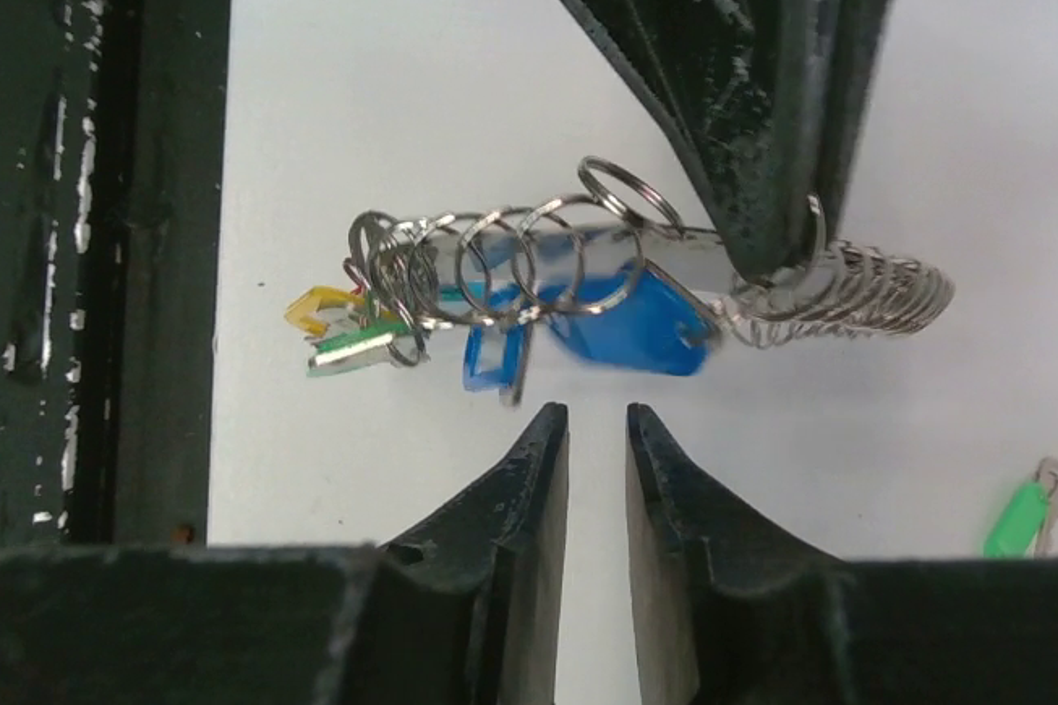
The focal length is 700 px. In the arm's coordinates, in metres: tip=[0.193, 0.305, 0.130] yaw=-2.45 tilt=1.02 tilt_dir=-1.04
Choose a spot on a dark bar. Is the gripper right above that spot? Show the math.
Dark bar: at (73, 274)
Where the gripper would land: (514, 416)
Offset right in the image: about -0.152 m
Offset up in the image: about 0.049 m
Image right, in the arm's axes = (cos(yaw), sin(yaw)) = (cos(-2.45), sin(-2.45)) = (-0.770, -0.638)
Image up, in the arm's axes = (-sin(yaw), cos(yaw)) = (0.638, -0.770)
Move = offset right * image right + offset up * image up = -0.152 * (-0.770, -0.638) + 0.049 * (0.638, -0.770) = (0.148, 0.059) m
Goal = tip + move = (0.193, 0.305) + (0.148, 0.059) = (0.341, 0.364) m
Length of the move = sqrt(0.148^2 + 0.059^2) = 0.159 m
Lined up (within 0.02 m)? 0.159 >= 0.02, so no
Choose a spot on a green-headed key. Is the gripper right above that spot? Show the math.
Green-headed key: at (1023, 516)
Where the gripper would land: (514, 416)
Offset right in the image: about 0.240 m
Offset up in the image: about -0.048 m
Image right, in the arm's axes = (cos(yaw), sin(yaw)) = (cos(-2.45), sin(-2.45)) = (-0.770, -0.638)
Image up, in the arm's axes = (-sin(yaw), cos(yaw)) = (0.638, -0.770)
Move = offset right * image right + offset up * image up = 0.240 * (-0.770, -0.638) + (-0.048) * (0.638, -0.770) = (-0.215, -0.116) m
Goal = tip + move = (0.193, 0.305) + (-0.215, -0.116) = (-0.022, 0.189) m
Length of the move = sqrt((-0.215)^2 + (-0.116)^2) = 0.244 m
Lined up (within 0.02 m)? 0.244 >= 0.02, so no
